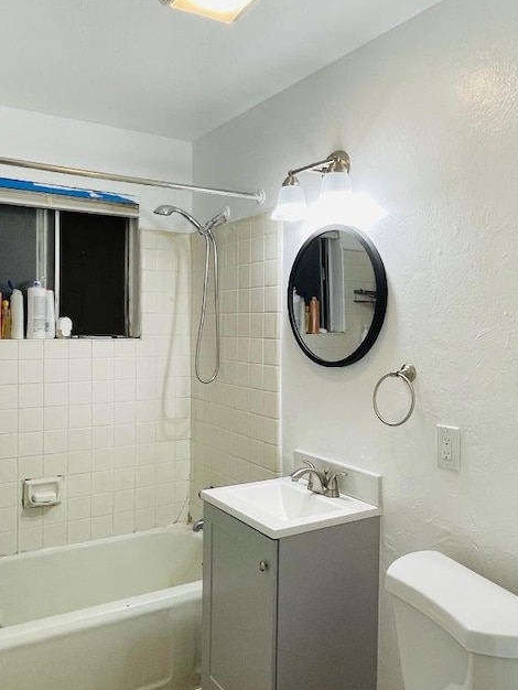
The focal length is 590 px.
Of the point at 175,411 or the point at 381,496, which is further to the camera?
the point at 175,411

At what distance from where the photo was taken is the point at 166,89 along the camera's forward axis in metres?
2.51

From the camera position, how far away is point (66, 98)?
2620 millimetres

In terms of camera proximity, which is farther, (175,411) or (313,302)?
(175,411)

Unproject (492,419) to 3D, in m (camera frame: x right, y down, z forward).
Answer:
(0.65, 0.21, 1.65)

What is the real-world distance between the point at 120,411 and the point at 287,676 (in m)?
1.62

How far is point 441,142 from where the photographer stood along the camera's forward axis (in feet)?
5.86

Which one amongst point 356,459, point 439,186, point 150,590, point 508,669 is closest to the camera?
point 508,669

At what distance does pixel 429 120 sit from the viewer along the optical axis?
1.82 metres

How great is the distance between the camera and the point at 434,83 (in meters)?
1.80

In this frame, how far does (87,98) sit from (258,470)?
1818mm

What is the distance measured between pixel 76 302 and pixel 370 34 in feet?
6.19

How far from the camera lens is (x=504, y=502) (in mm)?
1624

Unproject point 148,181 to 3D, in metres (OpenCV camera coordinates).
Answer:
(-0.47, -0.70, 2.53)

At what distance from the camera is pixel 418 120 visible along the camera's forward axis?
6.09 feet

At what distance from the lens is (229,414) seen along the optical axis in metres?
2.90

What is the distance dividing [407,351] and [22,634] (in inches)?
66.0

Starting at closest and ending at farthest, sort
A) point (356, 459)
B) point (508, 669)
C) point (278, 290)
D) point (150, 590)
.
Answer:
point (508, 669), point (356, 459), point (278, 290), point (150, 590)

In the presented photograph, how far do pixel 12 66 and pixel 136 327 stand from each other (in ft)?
4.43

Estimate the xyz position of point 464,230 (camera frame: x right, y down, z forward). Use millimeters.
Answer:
(601, -334, 1721)

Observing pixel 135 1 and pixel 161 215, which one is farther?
pixel 161 215

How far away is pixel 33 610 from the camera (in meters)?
2.74

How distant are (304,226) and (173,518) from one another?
1.78 meters
